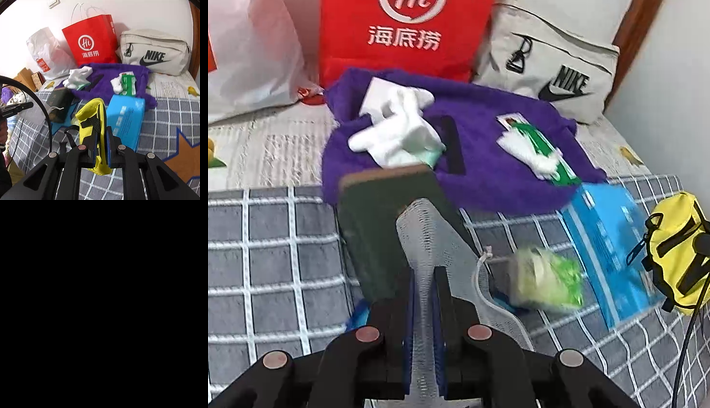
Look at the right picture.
How much farther into the scene does pixel x=522, y=233 lie than pixel x=348, y=270? Round it. Reply in plain English. -> The camera's distance to pixel x=522, y=233 is greater than its distance to pixel x=348, y=270 by 9 centimeters.
How much farther into the scene does pixel x=292, y=145 lie than the dark box at pixel x=386, y=222? Round it. Reply in plain English. -> The camera's distance to pixel x=292, y=145 is greater than its distance to the dark box at pixel x=386, y=222 by 9 centimeters.
How much farther into the scene does pixel x=323, y=106 lie than pixel x=424, y=365? Round it. Reply in plain English. -> The camera's distance to pixel x=323, y=106 is greater than its distance to pixel x=424, y=365 by 24 centimeters.
How much farther into the scene does pixel x=322, y=94 lie than pixel x=435, y=231? Round it. Reply in plain English. -> The camera's distance to pixel x=322, y=94 is greater than its distance to pixel x=435, y=231 by 22 centimeters.
Q: distance between the dark box at pixel x=386, y=222 and pixel x=522, y=233? Round it. Reply in plain English. -> Taking depth into account, the dark box at pixel x=386, y=222 and pixel x=522, y=233 are 17 centimeters apart.
